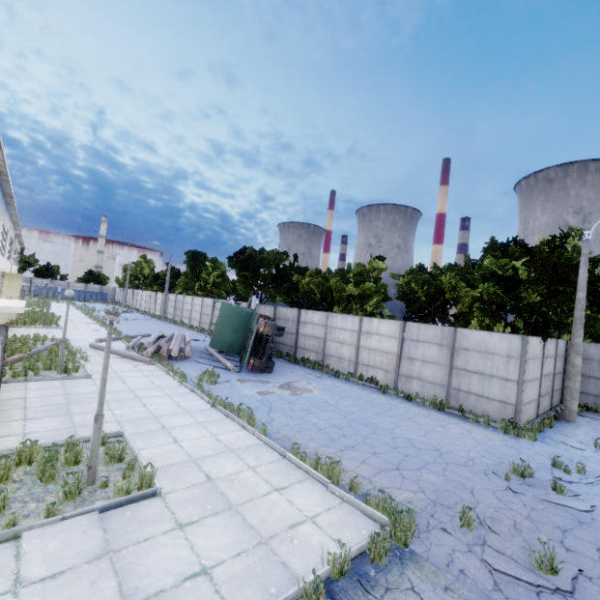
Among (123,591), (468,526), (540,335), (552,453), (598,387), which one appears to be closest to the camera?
(123,591)

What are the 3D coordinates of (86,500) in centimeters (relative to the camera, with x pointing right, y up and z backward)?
(-378, -358, -549)

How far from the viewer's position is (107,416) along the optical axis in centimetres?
912

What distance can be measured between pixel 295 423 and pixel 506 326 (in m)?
13.2

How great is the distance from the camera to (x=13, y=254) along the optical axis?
103 ft

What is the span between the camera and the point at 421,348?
15.8 meters

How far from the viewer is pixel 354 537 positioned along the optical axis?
530 cm

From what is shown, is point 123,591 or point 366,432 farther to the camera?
point 366,432

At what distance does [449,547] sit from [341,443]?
3.98 m

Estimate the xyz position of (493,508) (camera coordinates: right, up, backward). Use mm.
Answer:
(4176, -4524, -6615)

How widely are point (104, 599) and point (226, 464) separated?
138 inches

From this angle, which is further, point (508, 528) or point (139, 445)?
point (139, 445)

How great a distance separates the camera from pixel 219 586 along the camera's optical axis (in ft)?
13.5

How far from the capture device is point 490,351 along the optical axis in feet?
43.6

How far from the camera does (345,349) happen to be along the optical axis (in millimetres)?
19300

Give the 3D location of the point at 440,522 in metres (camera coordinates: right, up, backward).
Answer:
(2.73, -4.34, -5.96)

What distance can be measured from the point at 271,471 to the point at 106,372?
4157 millimetres

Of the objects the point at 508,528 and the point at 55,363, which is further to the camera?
the point at 55,363

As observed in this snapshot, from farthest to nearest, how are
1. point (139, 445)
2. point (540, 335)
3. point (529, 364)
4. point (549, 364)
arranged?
point (549, 364)
point (540, 335)
point (529, 364)
point (139, 445)

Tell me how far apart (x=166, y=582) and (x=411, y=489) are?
5241mm

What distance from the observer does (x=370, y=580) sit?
4.47 metres

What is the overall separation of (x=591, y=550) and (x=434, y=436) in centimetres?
492

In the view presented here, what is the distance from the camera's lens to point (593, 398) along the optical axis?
55.2 ft
